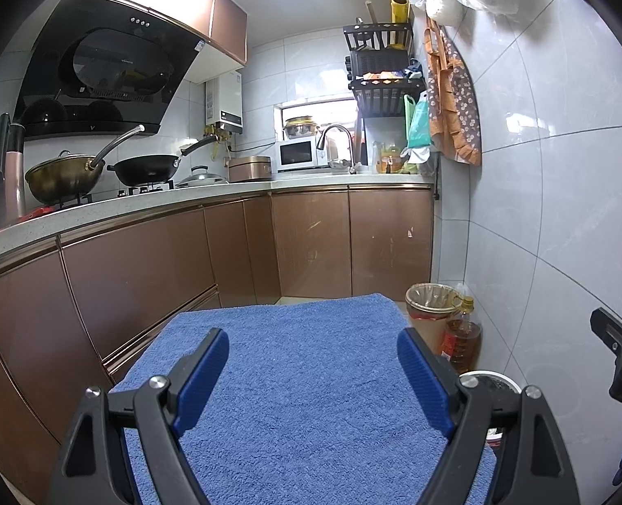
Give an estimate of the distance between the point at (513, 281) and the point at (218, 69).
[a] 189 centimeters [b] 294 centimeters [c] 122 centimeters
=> a
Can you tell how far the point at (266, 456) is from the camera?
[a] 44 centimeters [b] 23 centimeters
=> b
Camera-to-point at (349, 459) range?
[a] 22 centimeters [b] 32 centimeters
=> a
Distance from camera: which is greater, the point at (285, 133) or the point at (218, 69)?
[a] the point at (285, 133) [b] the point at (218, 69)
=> a
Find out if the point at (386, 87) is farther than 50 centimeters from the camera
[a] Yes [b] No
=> a
